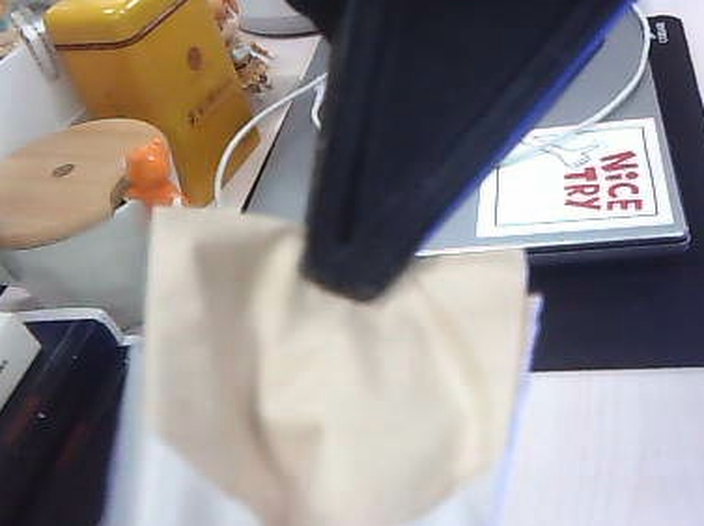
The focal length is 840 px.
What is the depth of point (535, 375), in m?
0.359
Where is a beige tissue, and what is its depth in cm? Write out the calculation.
Pixel: (340, 415)
Edges: (145, 357), (510, 408)
Apparent size = √((510 - 145)² + (408 - 357)²) = 369 px
Actual size ≈ 4.1 cm
Depth = focal length · actual size / apparent size = 840 · 4.1 / 369 = 9.3 cm
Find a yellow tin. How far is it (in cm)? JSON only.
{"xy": [137, 41], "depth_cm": 46.4}
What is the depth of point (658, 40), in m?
0.561
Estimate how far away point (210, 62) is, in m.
0.520
